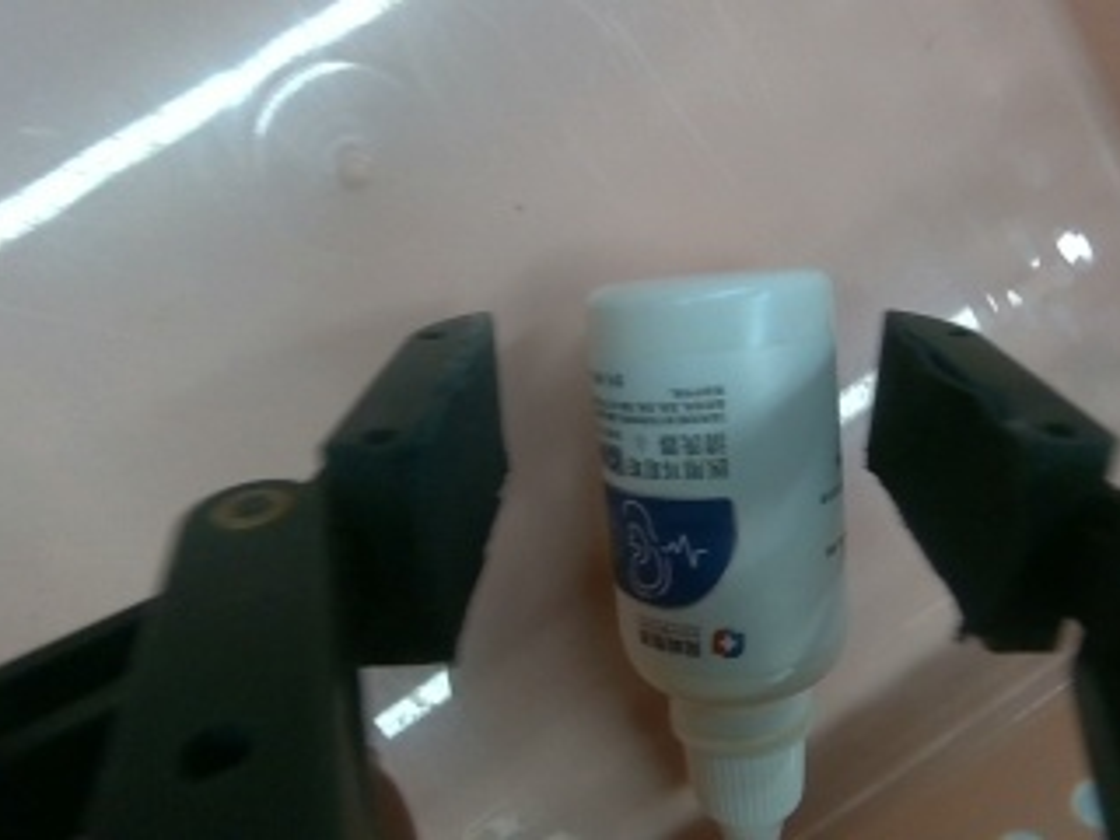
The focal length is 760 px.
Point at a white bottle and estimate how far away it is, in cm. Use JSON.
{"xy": [712, 344], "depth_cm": 8.3}
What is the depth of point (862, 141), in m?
0.110
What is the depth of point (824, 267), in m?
0.113
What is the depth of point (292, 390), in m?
0.107
